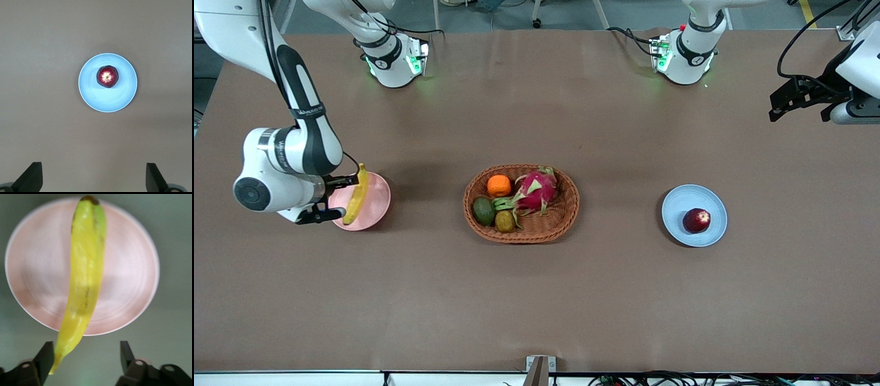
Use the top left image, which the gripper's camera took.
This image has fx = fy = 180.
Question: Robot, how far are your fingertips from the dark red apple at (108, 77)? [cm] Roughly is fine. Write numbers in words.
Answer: forty centimetres

